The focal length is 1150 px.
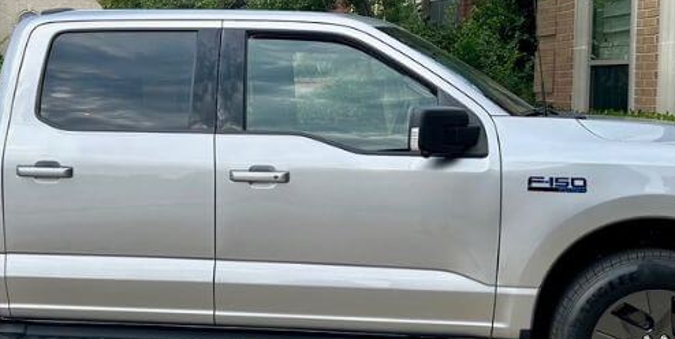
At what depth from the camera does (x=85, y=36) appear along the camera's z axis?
5.80m

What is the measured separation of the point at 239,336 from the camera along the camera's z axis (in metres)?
5.46

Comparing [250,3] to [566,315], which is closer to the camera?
[566,315]

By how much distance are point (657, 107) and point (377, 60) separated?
21.2 ft

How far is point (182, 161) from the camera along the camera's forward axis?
5426 mm

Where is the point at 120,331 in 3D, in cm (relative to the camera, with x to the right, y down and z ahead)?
(-106, 79, 558)

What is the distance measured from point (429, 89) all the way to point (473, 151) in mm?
402

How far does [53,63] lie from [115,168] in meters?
0.71

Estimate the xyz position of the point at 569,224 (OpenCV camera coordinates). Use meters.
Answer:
(1.03, 0.25, 5.19)

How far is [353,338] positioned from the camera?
5.41 m

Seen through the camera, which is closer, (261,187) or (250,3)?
(261,187)

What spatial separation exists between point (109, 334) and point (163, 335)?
270mm

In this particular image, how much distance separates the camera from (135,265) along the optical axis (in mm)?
5442

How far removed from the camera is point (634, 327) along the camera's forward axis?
5170mm

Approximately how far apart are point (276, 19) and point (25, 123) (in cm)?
133

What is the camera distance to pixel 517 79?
12.5 meters

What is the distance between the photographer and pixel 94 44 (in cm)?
579

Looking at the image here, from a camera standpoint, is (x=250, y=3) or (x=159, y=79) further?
(x=250, y=3)

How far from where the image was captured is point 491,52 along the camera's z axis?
11715 millimetres

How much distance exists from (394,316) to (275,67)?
1337mm

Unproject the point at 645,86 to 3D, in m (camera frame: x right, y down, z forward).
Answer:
(3.03, -0.81, 11.64)
